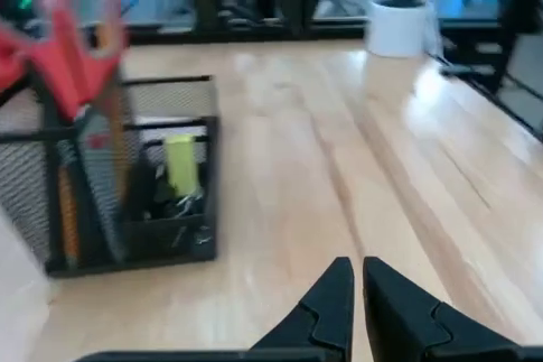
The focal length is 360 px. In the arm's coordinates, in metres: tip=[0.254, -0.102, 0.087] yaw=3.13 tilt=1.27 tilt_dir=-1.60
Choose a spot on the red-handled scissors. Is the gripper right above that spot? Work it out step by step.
Red-handled scissors: at (75, 66)
Spot straight below the gripper: below the image
Error right in the image ≈ -0.159 m
Error up in the image ≈ 0.145 m
Image right, in the arm's axes = (cos(yaw), sin(yaw)) = (cos(3.13), sin(3.13)) = (-1.000, 0.012)
Image up, in the arm's axes = (-sin(yaw), cos(yaw)) = (-0.012, -1.000)
Move = error right * image right + error up * image up = -0.159 * (-1.000, 0.012) + 0.145 * (-0.012, -1.000) = (0.157, -0.147) m
New position = tip + move = (0.254, -0.102) + (0.157, -0.147) = (0.411, -0.249) m
Length of the move = sqrt(0.157^2 + (-0.147)^2) = 0.215 m
Lined up (within 0.02 m)? 0.215 >= 0.02, so no
